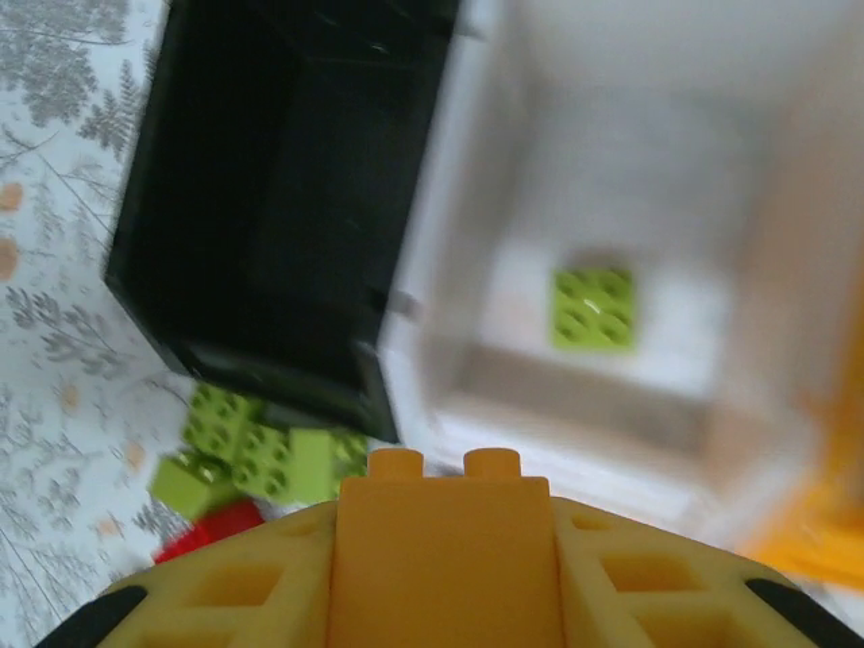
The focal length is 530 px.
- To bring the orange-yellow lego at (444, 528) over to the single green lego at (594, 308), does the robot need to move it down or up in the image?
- up
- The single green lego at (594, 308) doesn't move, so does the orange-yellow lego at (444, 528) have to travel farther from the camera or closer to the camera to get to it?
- farther
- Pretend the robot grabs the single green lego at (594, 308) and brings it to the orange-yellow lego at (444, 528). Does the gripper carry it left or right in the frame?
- left
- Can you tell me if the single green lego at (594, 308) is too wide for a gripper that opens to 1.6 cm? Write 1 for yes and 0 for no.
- 1
